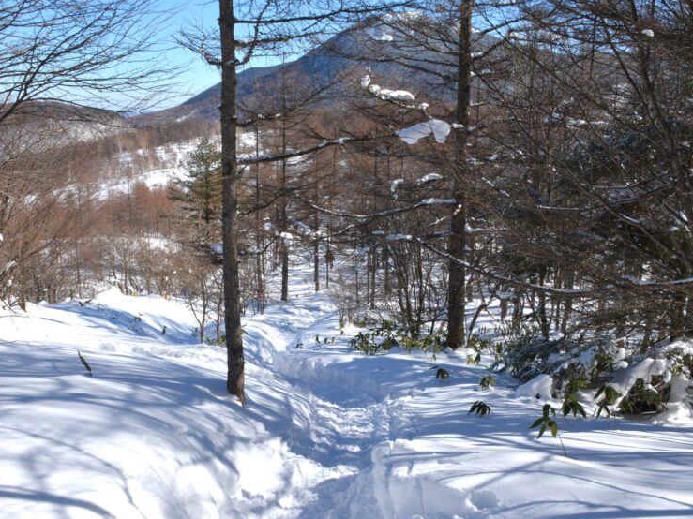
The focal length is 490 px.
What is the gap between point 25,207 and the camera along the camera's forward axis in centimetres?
1146

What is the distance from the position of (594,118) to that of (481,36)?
47.3 inches

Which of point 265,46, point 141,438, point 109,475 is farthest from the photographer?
point 265,46

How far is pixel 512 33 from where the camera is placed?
3.77 m

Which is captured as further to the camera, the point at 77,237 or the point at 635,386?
the point at 77,237

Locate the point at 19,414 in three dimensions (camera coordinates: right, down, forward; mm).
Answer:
(-2261, 1072, 3306)

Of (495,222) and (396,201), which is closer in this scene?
(495,222)

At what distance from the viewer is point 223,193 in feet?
17.1

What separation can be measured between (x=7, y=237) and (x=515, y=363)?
11.3 meters

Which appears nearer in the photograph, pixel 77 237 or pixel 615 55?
pixel 615 55

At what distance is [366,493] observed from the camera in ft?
13.5

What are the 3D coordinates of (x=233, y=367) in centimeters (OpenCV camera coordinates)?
(-129, 124, 559)

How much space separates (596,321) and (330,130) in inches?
282

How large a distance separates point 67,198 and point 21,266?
2.50 metres

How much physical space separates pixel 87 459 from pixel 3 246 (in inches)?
398

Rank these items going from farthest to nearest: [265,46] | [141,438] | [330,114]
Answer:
1. [330,114]
2. [265,46]
3. [141,438]

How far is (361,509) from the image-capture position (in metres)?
3.87

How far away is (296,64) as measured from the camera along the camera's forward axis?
5834 millimetres

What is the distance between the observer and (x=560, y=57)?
392cm

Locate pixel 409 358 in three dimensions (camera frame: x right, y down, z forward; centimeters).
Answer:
(119, 189, 947)

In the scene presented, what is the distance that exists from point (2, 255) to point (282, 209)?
7.49 m

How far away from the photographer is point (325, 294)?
29091 millimetres

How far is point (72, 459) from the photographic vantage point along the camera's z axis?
2.96 meters
